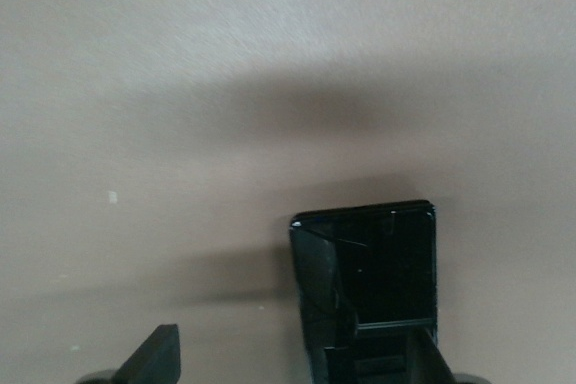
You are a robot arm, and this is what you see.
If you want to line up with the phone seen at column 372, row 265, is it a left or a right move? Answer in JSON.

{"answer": "right"}

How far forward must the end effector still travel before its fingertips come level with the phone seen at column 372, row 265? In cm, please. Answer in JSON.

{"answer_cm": 3.3}

